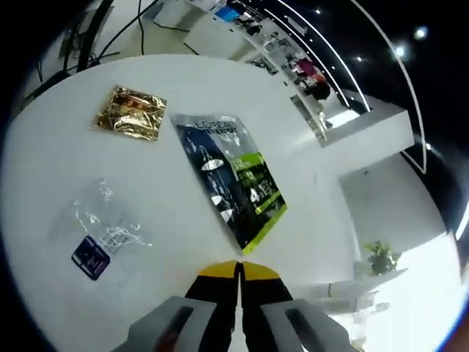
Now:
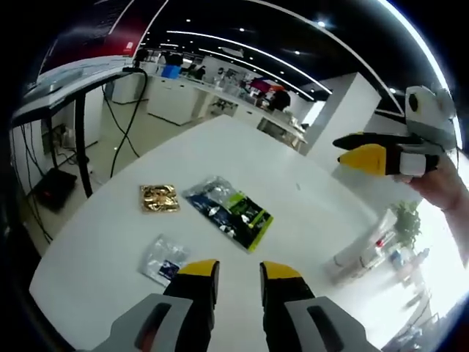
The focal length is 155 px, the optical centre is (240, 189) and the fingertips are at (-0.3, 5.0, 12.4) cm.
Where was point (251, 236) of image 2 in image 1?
[253, 228]
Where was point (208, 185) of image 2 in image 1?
[219, 124]
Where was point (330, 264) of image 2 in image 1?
[322, 290]
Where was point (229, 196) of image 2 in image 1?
[242, 152]
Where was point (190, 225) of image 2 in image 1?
[166, 176]
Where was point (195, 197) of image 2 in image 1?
[191, 131]
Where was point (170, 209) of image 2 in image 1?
[141, 135]
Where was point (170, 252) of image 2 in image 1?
[105, 222]
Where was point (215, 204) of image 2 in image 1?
[219, 156]
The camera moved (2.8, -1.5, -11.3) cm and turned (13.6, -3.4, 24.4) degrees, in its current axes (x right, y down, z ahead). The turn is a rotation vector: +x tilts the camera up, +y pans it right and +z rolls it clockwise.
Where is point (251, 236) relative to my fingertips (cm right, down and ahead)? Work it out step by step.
In image 1: (253, 228)
Lens distortion: small
Corrected for the turn = (253, 228) rotated by (-13.6, 3.4, -24.4) degrees = (288, 258)
Parallax in x = 288 - 251 = 37 px
Pixels from centre = 288 - 240 = 48 px
Depth = (focal length * move right - pixels from centre * move ahead) / parallax = (155 * 2.8 - 48 * (-11.3)) / 37 = (434 - (-542.4)) / 37 = 976.4 / 37 = 26.4 cm
Right of the camera: about 1.9 cm
Down from the camera: about 8.2 cm
From the fingertips = (right, down, depth) - fingertips = (1.9, 8.2, 26.4) - (-0.3, 5.0, 12.4) = (2.2, 3.2, 14.0) cm
Between the fingers? no
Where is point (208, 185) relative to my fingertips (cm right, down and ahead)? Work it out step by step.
In image 1: (219, 124)
Lens distortion: too large to triangulate
Depth by eye: about 31.3 cm
Right of the camera = (x - centre x) * depth / focal length = (208 - 240) * 31.3 / 155 = -6.5 cm
Down from the camera = (y - centre y) * depth / focal length = (185 - 189) * 31.3 / 155 = -0.8 cm
From the fingertips = (right, down, depth) - fingertips = (-6.5, -0.8, 31.3) - (-0.3, 5.0, 12.4) = (-6.2, -5.8, 18.9) cm
Between the fingers? no
